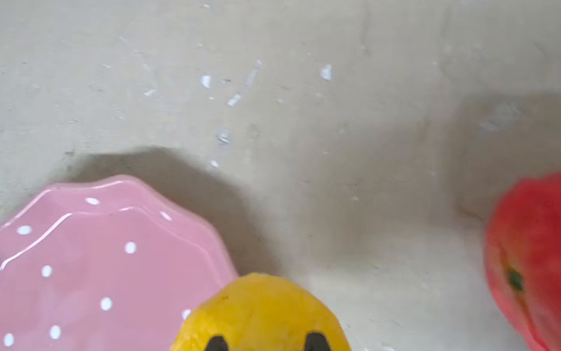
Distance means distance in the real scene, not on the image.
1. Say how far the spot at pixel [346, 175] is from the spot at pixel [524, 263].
about 3.4 inches
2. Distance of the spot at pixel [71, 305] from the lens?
about 8.6 inches
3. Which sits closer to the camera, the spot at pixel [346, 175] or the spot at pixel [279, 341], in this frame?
the spot at pixel [279, 341]
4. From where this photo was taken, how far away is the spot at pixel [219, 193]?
about 8.7 inches
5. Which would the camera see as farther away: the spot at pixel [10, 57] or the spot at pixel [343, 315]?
the spot at pixel [10, 57]
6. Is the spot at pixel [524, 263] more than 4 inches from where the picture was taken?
yes
